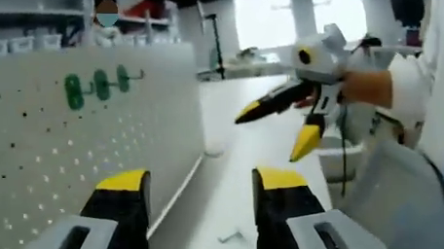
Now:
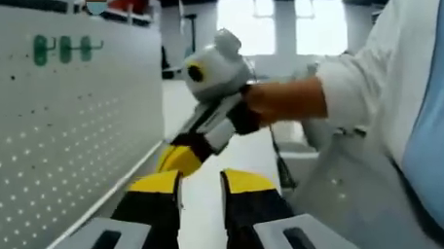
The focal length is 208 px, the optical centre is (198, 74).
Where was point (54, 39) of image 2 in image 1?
[87, 77]
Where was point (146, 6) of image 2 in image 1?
[163, 10]
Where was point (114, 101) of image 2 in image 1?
[156, 126]
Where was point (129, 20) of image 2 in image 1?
[149, 27]
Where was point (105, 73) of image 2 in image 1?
[145, 99]
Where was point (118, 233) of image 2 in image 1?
on the gripper
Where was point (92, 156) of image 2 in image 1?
hidden
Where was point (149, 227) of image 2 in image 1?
on the gripper
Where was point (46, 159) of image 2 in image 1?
hidden
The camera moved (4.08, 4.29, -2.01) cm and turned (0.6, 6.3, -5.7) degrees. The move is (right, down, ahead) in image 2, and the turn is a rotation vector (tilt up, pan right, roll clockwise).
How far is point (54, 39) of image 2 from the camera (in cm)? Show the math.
In image 1: (87, 77)
Lens distortion: too large to triangulate
Estimated depth ≈ 25.8 cm
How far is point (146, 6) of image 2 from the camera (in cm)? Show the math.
In image 1: (163, 10)
Lens distortion: too large to triangulate
Estimated depth ≈ 452.2 cm
